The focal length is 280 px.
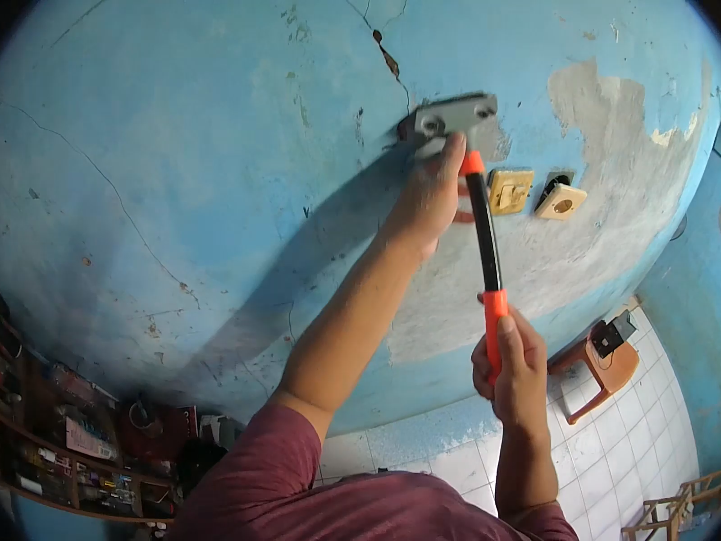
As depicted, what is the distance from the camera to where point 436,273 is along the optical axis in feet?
1.522

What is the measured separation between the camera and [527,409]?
0.677 feet

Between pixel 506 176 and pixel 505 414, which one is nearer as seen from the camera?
pixel 505 414

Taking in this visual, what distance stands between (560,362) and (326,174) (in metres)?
1.906

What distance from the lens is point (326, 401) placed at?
306mm

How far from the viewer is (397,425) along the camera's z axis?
1.398 metres

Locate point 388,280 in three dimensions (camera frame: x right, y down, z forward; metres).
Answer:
(0.028, 0.010, 0.268)

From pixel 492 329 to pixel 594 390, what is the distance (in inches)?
80.64

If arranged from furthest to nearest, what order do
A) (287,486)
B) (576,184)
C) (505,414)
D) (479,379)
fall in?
(576,184)
(479,379)
(505,414)
(287,486)

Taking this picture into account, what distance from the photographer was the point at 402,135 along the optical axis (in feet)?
0.899

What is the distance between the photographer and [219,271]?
13.82 inches

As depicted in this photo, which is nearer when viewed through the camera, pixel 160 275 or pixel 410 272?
pixel 410 272

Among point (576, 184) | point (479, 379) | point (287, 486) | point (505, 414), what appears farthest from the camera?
point (576, 184)

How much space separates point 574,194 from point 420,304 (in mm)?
348

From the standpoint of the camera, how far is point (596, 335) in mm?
1202

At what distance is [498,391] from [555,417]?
1.745 metres

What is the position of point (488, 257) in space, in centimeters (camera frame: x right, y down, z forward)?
(12.3, -1.3, 24.7)

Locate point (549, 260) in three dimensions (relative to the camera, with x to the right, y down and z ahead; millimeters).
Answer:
(432, -27, 531)

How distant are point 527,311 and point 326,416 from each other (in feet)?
2.162

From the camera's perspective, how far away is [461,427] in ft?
4.398

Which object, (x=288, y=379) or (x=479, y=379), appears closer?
(x=479, y=379)

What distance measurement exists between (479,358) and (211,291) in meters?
0.371

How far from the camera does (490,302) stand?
0.249 m
